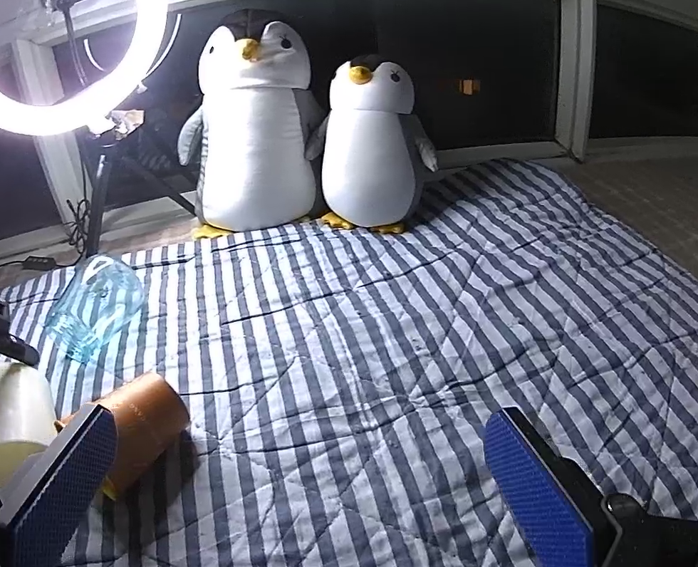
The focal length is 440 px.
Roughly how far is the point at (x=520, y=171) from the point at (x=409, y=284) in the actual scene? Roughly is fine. 0.25 m
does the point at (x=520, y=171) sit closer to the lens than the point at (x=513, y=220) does no
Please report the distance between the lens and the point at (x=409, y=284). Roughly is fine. 0.43 m
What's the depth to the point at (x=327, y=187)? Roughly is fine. 0.52 m
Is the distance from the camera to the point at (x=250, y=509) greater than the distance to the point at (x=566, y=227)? no
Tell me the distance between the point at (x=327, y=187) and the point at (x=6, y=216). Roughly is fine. 0.53 m
